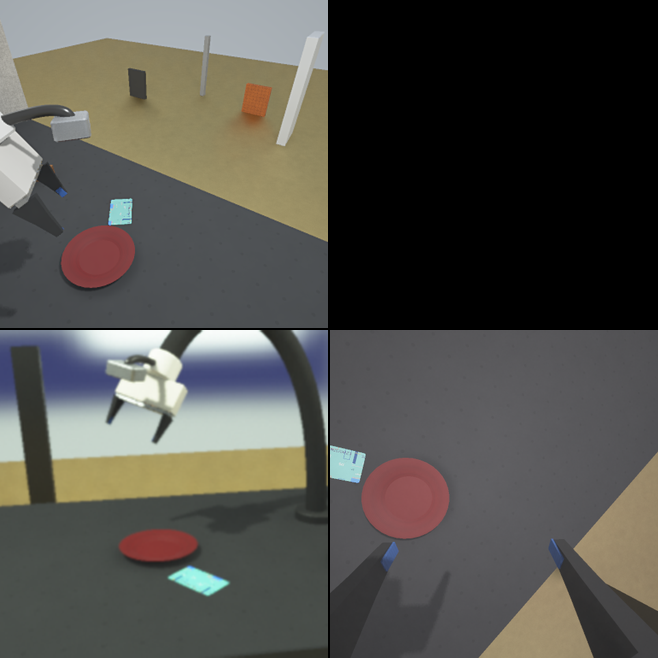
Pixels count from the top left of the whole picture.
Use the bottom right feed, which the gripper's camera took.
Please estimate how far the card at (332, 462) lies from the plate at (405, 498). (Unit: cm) 13.1 cm
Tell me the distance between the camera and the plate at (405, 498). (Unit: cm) 26.7 cm
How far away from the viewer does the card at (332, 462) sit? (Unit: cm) 22.6 cm
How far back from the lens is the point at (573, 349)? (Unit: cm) 41.8 cm
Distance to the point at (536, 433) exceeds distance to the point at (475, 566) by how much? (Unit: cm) 5.6 cm
